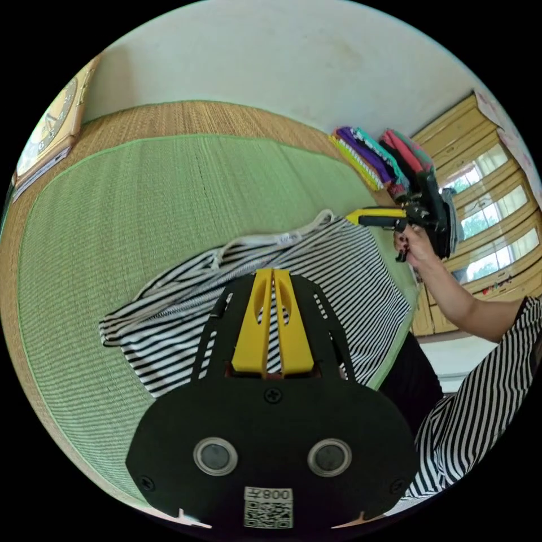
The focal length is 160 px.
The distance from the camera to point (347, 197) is 0.44 meters.
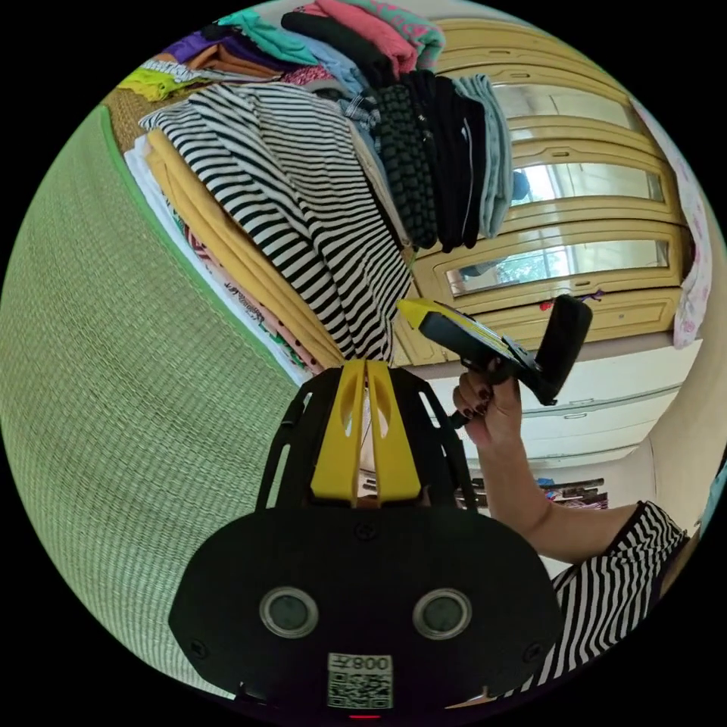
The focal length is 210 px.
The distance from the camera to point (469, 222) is 0.27 meters.
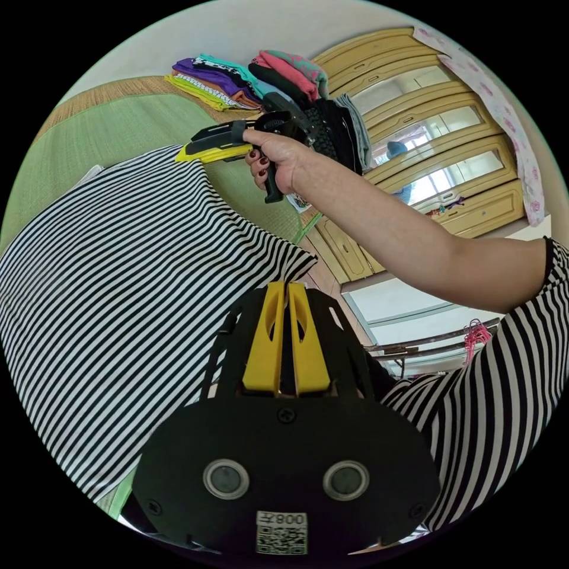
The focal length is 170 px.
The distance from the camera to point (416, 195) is 0.84 meters.
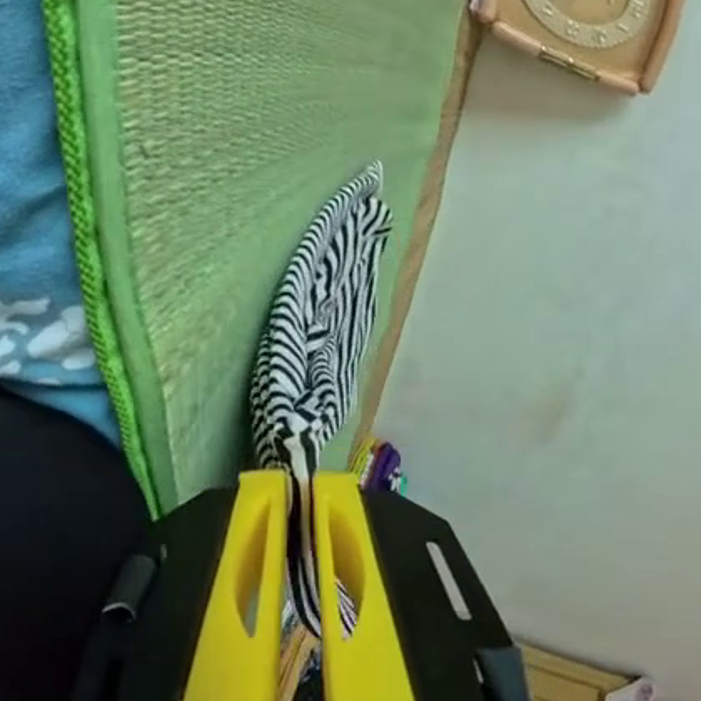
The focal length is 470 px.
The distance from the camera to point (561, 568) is 1.39 meters.
